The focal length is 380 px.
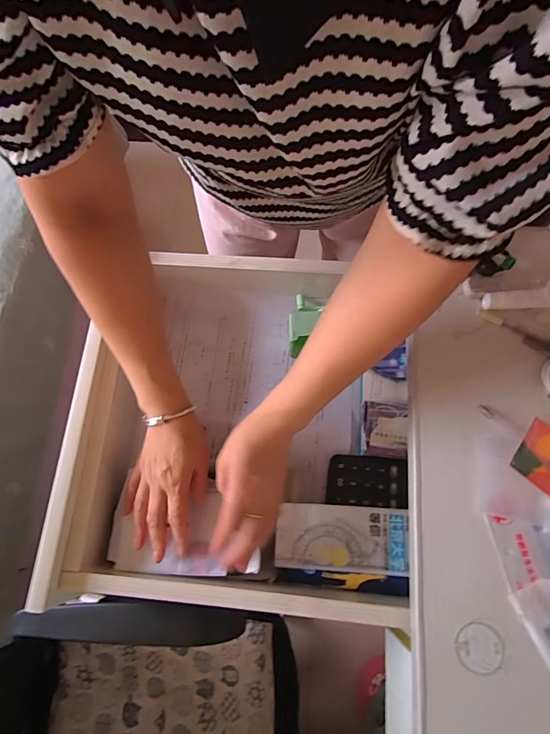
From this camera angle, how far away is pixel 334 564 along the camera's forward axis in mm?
421

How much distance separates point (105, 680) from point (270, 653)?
0.940 feet

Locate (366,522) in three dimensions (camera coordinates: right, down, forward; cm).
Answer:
(10.8, 18.7, 44.3)

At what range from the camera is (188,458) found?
0.397 m

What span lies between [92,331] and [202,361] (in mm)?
164

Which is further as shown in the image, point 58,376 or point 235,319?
point 58,376

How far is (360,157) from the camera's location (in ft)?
0.847

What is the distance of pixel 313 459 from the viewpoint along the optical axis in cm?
51.5

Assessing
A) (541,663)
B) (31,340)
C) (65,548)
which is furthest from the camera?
(31,340)

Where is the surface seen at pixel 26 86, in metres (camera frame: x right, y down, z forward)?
(-0.142, -0.158, 0.220)

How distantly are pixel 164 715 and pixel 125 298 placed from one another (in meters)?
0.683

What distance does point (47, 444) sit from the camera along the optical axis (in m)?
0.938

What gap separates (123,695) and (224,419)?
513 mm

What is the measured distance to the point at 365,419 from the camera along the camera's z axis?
50.0 centimetres

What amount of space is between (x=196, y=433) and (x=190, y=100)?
0.292 metres

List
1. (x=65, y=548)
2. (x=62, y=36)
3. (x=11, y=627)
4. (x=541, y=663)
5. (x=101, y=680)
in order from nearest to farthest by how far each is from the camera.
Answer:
(x=62, y=36)
(x=541, y=663)
(x=65, y=548)
(x=11, y=627)
(x=101, y=680)

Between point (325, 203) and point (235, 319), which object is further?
point (235, 319)

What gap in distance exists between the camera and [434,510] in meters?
0.365

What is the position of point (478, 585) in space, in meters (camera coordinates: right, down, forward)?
(0.186, 0.201, 0.342)

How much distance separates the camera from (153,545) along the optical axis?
392mm

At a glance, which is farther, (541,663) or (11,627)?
(11,627)

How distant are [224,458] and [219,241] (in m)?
0.397

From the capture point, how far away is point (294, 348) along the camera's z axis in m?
0.532
